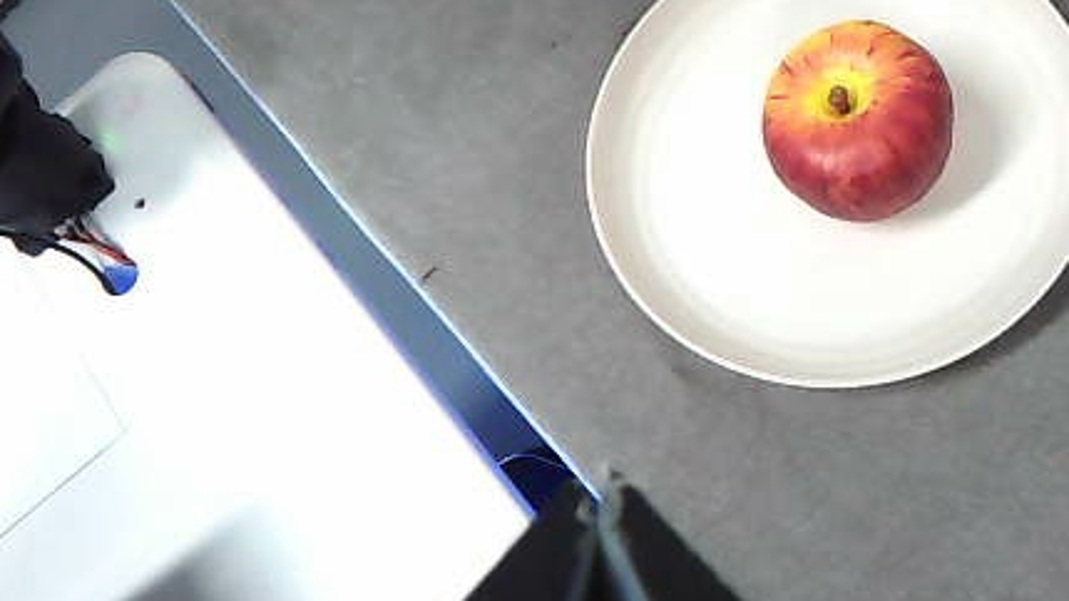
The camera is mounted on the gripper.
> If a list named the apple as the compact one and the plate at x=794, y=294 as the bulky one, would the list contain an error?
A) yes B) no
B) no
> Suppose you set the apple and the plate at x=794, y=294 one over the other. Which one could fully conceal the other beneath it, the plate at x=794, y=294 or the apple?
A) the plate B) the apple
A) the plate
> Which half, bottom or top, does the apple occupy after the frame is given a three-quarter turn clockwise?
A) bottom B) top
B) top
> Seen through the front of a slide of this image, which side holds the plate at x=794, y=294, left or right?
A) left B) right
B) right
> Moving the apple away from the photo's centre by pushing: which side is the pusher on, right or left?
A) right B) left
B) left
